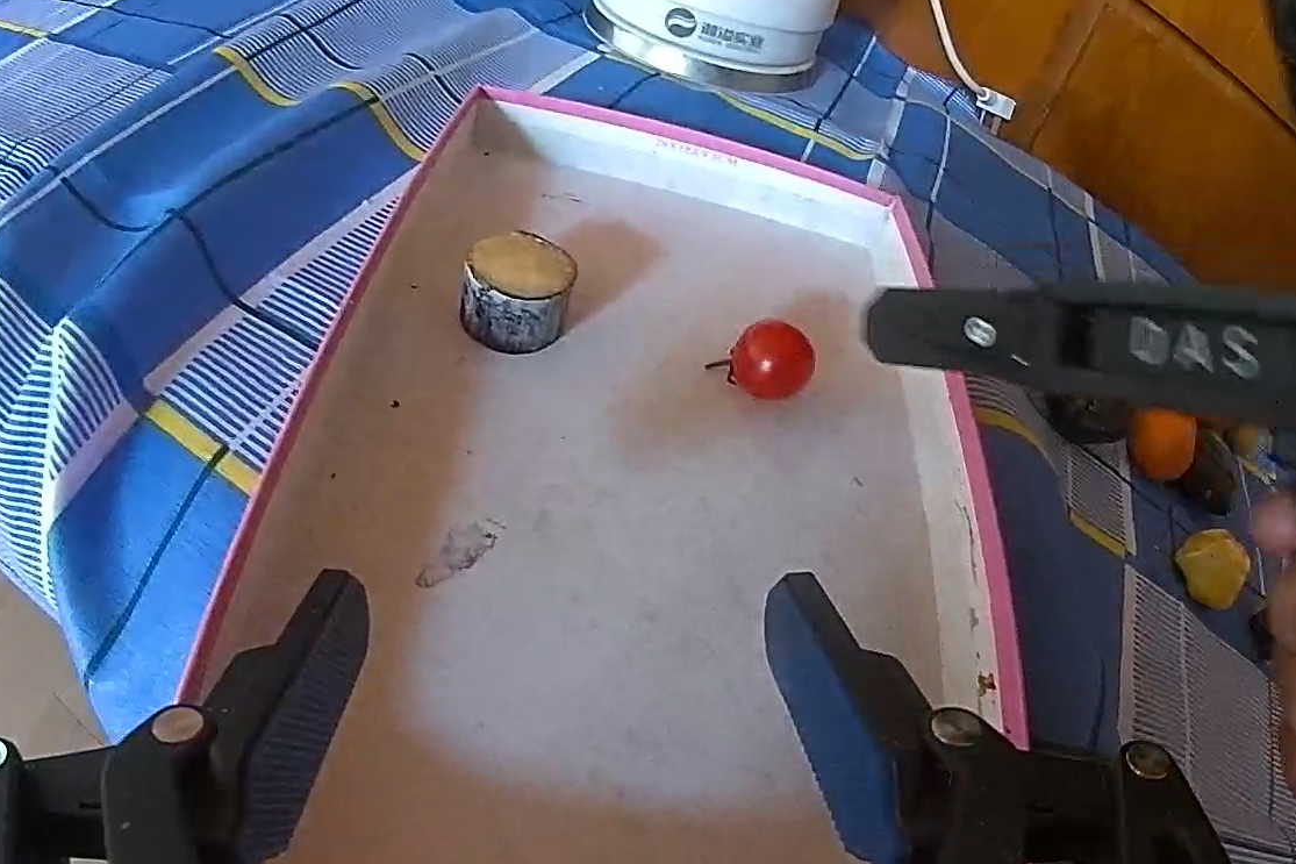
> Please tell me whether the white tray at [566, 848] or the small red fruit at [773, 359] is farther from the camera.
the small red fruit
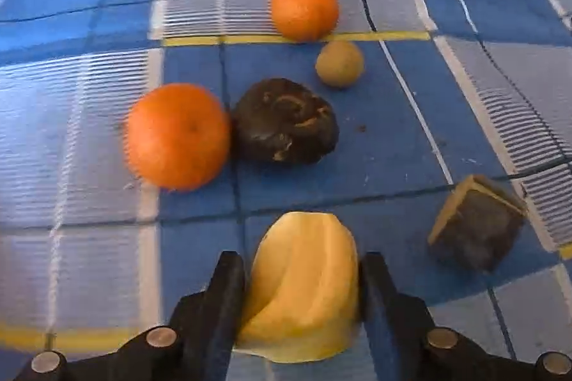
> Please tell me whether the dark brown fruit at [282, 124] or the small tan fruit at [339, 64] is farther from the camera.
the small tan fruit
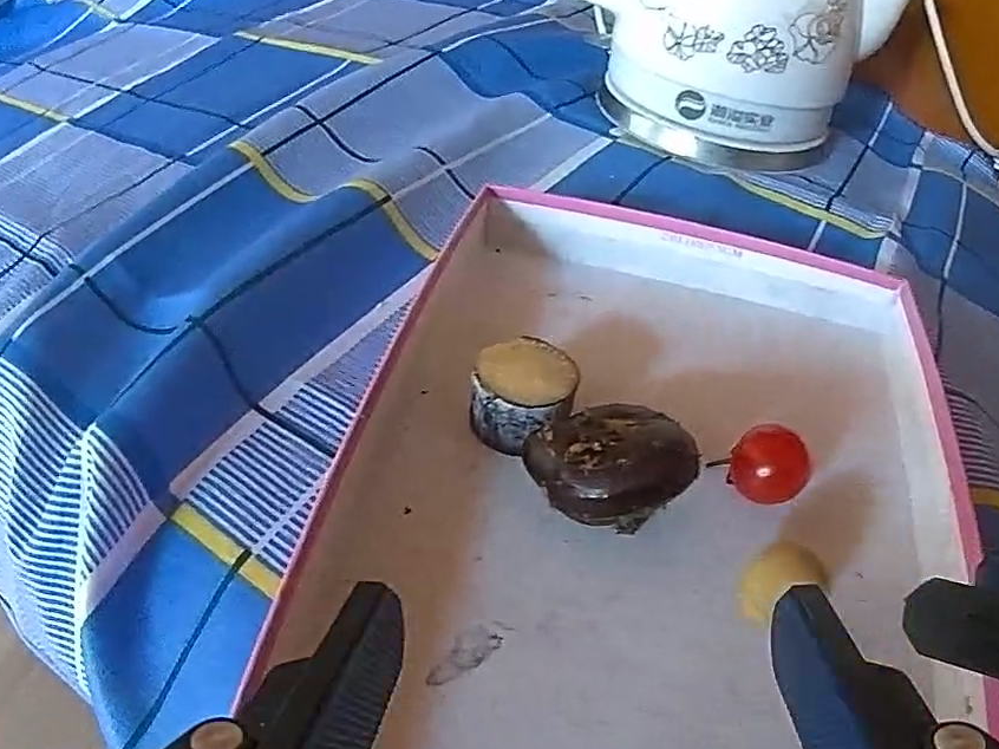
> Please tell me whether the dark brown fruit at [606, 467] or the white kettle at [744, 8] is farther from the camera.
the white kettle
